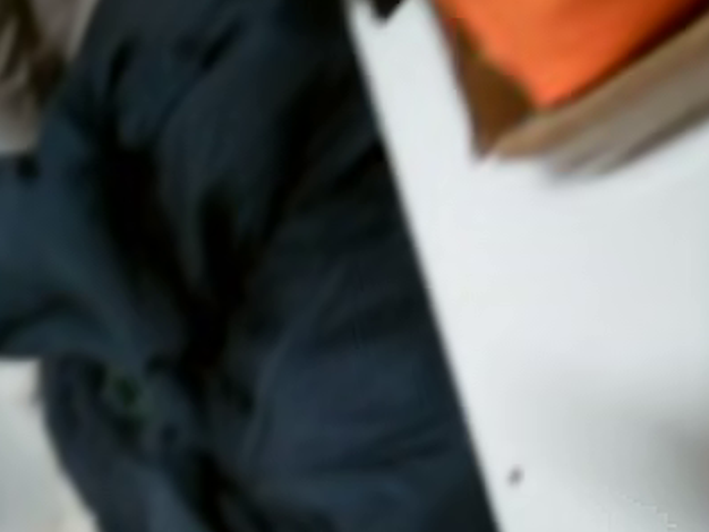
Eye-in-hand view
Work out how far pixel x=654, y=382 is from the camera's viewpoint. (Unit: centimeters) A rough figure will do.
Roughly 22 cm
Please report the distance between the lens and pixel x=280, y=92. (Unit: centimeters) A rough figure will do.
Roughly 40 cm
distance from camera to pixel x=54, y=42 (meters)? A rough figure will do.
Roughly 0.58 m
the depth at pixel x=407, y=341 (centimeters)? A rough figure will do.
Roughly 33 cm
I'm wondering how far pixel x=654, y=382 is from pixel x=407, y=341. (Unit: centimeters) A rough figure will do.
Roughly 13 cm
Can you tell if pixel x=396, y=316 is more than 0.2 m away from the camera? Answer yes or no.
Yes
